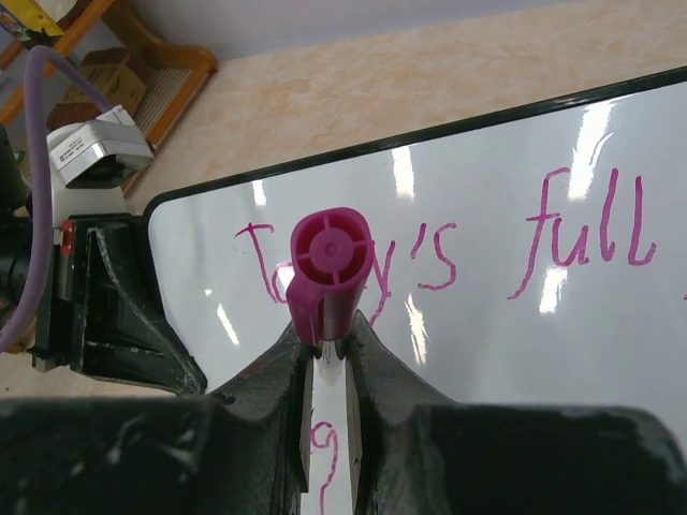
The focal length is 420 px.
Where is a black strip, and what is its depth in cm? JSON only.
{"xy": [661, 79], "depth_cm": 16.5}
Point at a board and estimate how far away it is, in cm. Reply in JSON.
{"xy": [528, 281], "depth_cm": 18.8}
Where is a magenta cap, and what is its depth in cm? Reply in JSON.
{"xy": [333, 252], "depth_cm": 7.4}
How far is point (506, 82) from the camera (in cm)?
44.4
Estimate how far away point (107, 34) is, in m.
0.67
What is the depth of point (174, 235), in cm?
25.7
